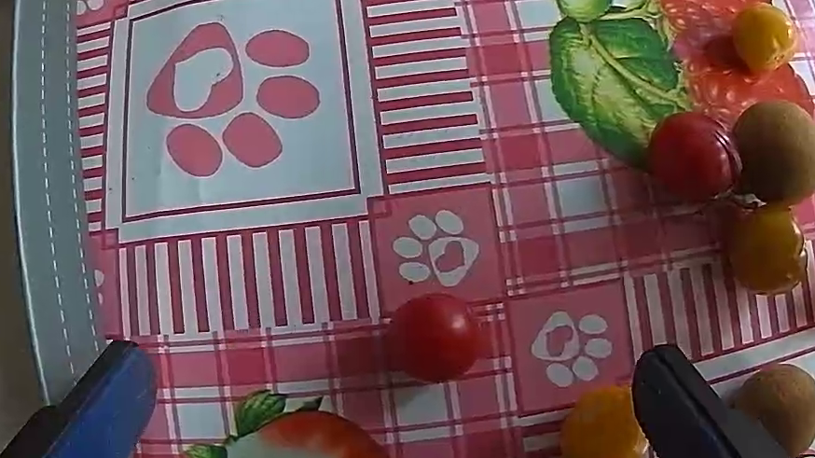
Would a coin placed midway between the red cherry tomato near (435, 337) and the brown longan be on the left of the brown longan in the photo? Yes.
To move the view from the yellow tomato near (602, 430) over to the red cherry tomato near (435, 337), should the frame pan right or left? Left.
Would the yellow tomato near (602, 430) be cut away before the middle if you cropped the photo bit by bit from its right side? Yes.
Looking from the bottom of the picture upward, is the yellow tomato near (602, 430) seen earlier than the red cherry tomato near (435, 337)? Yes.
